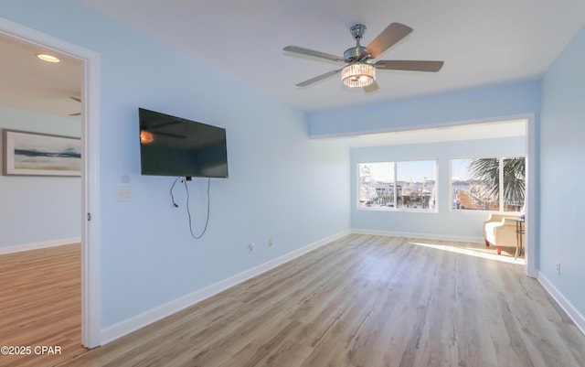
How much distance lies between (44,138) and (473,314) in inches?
283

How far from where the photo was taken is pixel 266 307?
278 centimetres

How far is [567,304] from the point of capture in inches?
103

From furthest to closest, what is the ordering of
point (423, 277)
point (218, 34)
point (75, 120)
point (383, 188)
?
point (383, 188) > point (75, 120) > point (423, 277) > point (218, 34)

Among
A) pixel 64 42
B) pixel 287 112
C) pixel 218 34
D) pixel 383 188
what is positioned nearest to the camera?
pixel 64 42

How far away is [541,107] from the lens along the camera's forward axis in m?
3.46

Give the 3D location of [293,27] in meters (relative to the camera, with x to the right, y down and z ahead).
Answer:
(0.01, -1.31, 2.32)

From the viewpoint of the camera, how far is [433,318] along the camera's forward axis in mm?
2531

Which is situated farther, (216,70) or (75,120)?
(75,120)

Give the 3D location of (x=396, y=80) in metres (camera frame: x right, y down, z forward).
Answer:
(1.30, -1.29, 3.47)

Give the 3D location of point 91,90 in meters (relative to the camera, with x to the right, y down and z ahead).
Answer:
(-1.50, -0.70, 2.07)

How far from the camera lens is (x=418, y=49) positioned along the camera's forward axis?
265cm

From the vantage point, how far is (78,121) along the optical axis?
18.6 feet

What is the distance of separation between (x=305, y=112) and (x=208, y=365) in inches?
161

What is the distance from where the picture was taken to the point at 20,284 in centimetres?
329

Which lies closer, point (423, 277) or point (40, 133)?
point (423, 277)

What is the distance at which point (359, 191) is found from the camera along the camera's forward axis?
7.30m

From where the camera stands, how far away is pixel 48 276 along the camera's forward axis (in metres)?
3.56

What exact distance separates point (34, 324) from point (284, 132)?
11.7 ft

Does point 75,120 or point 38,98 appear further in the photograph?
point 75,120

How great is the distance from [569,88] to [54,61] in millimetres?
5094

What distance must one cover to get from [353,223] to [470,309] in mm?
4447

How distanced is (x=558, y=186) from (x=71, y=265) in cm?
621
